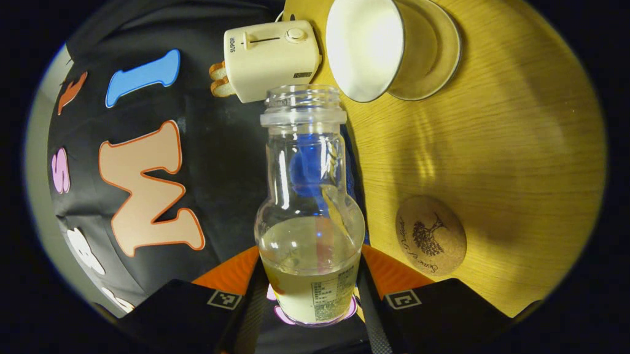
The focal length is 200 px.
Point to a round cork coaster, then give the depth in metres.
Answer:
[431, 235], 0.192 metres

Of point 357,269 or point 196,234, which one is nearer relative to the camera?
point 357,269

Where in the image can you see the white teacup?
(373, 42)

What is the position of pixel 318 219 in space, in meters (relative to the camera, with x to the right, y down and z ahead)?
(0.002, 0.024, 0.094)

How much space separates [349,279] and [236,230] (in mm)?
519

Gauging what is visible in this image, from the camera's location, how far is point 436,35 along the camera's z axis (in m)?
0.096

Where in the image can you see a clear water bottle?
[308, 198]

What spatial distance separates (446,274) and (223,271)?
0.235 metres

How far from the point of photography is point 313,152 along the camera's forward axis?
8.8cm

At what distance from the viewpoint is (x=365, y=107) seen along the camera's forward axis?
257 millimetres

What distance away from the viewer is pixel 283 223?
0.095 meters

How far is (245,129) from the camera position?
0.545 metres

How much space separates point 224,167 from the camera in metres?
0.522

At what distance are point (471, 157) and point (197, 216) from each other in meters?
0.610

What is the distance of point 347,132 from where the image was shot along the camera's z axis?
332mm

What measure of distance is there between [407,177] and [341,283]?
167mm

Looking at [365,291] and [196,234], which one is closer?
[365,291]

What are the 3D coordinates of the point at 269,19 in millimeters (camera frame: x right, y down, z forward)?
(-176, -682, 505)

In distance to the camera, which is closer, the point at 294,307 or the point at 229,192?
the point at 294,307

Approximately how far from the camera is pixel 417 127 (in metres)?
0.176
